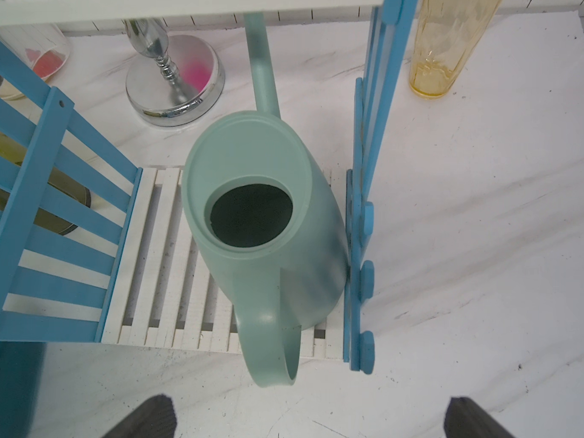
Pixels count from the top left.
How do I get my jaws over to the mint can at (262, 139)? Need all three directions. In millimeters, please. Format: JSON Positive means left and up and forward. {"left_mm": 32, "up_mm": 65, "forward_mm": 120}
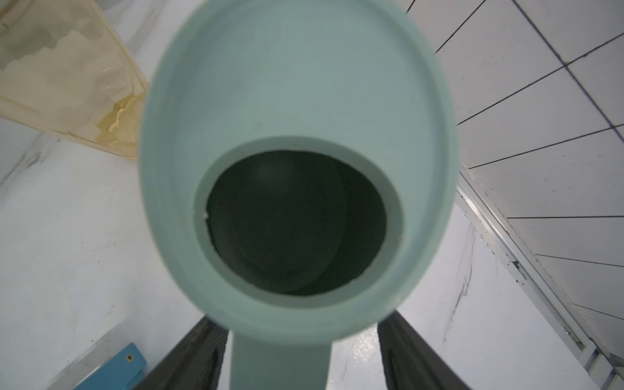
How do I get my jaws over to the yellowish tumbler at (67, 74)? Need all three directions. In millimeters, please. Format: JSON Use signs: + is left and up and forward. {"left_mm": 120, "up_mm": 89, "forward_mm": 59}
